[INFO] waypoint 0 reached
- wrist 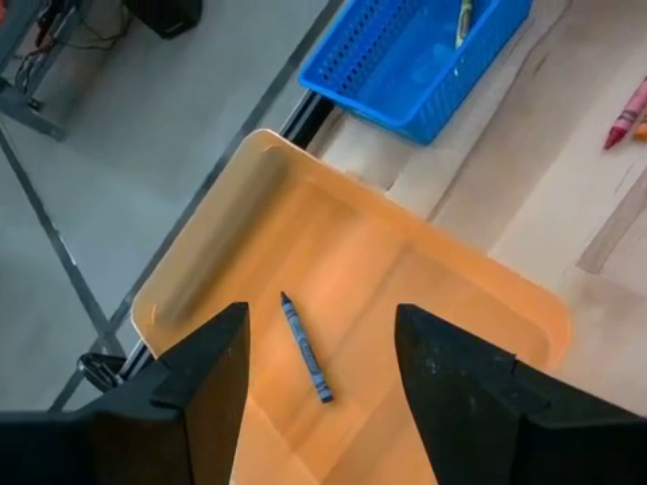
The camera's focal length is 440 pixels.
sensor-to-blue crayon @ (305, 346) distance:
0.317 metres
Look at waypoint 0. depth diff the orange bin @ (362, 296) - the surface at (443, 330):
0.227 metres
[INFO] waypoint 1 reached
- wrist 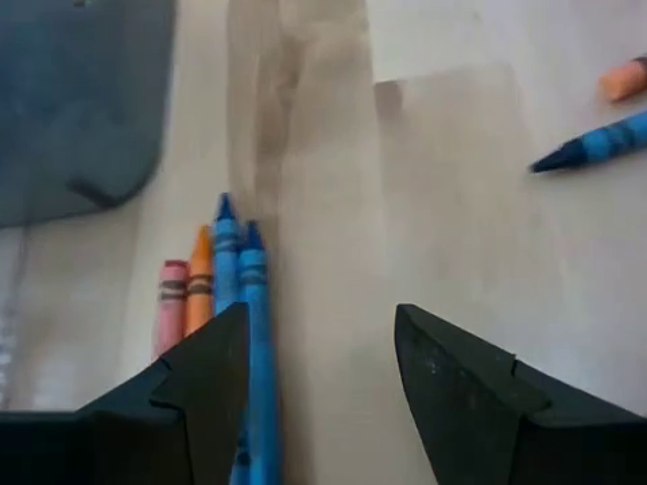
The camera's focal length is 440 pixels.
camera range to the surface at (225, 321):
0.090 metres
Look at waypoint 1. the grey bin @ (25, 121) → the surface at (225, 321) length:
0.083 metres
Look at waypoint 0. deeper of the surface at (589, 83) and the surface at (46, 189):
The surface at (46, 189)
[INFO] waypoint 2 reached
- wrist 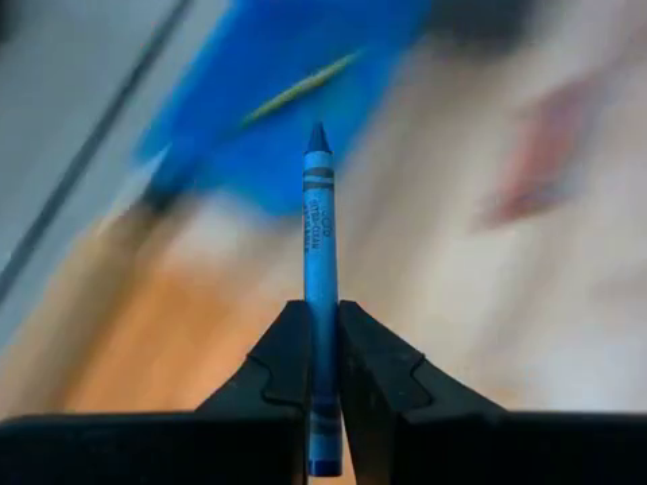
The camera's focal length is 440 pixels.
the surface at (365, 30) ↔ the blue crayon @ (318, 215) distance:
0.238 metres
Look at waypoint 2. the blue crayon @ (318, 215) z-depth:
0.105 metres
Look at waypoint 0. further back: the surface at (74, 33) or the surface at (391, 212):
The surface at (74, 33)
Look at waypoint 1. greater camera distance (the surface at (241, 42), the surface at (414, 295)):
The surface at (241, 42)
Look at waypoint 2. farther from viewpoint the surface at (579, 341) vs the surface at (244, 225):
The surface at (244, 225)
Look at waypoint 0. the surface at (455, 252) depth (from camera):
0.276 metres
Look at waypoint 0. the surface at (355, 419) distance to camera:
0.291 metres
